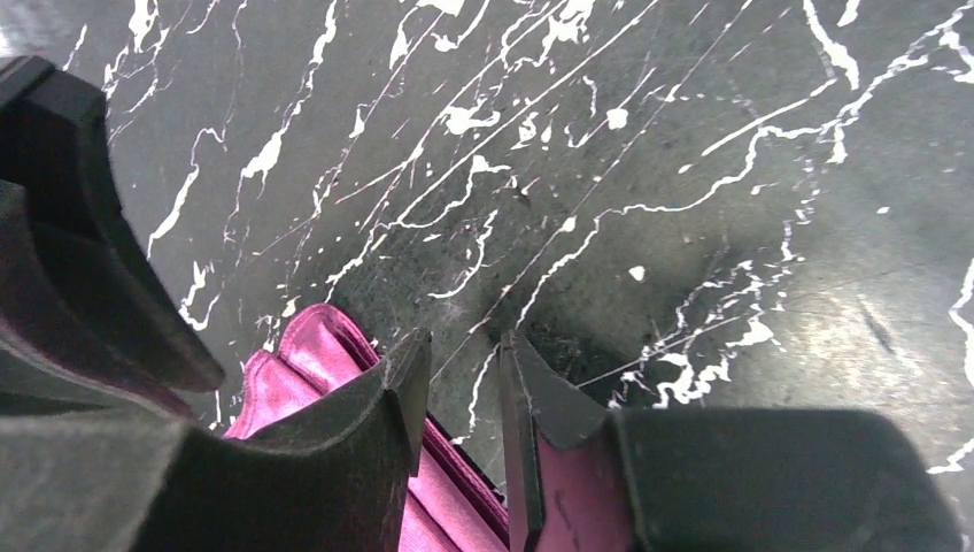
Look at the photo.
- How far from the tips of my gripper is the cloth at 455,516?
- Roughly 7.1 centimetres.
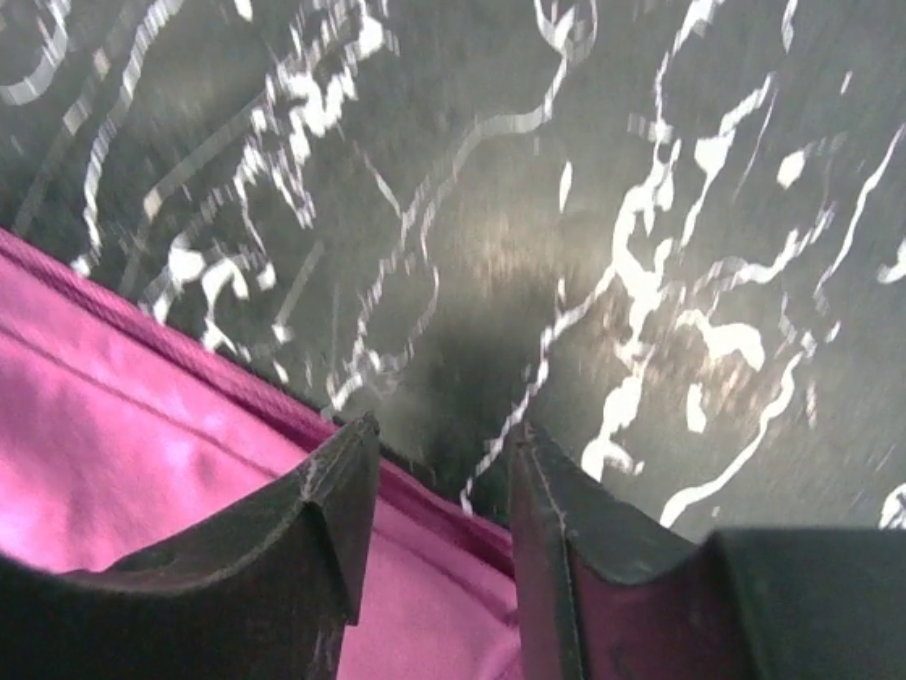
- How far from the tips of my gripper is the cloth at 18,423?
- Roughly 13.3 centimetres.
